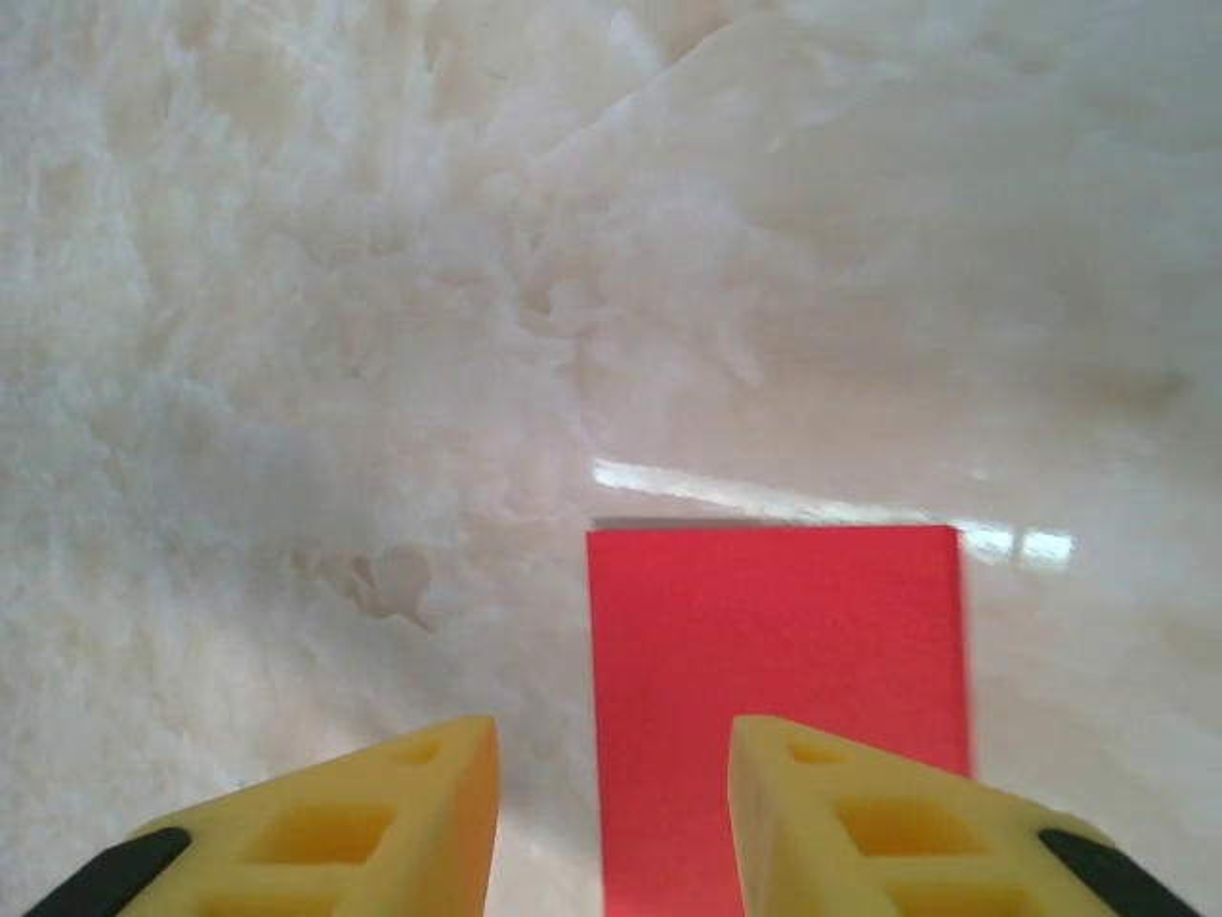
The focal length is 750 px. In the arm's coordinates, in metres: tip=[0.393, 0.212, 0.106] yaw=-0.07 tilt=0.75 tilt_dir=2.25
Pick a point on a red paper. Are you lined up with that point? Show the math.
Red paper: pixel (829, 629)
Where the gripper would land, going straight down: (834, 642)
Offset right in the image ≈ 0.000 m
Offset up in the image ≈ 0.003 m
Image right, in the arm's axes = (cos(yaw), sin(yaw)) = (cos(-0.07), sin(-0.07)) = (0.998, -0.070)
Image up, in the arm's axes = (-sin(yaw), cos(yaw)) = (0.070, 0.998)
Move = offset right × image right + offset up × image up = 0.000 × (0.998, -0.070) + 0.003 × (0.070, 0.998) = (0.000, 0.003) m
Goal = tip + move = (0.393, 0.212) + (0.000, 0.003) = (0.393, 0.215) m
Length of the move = √(0.000² + 0.003²) = 0.003 m
Lined up (within 0.02 m)? 0.003 < 0.02, so yes
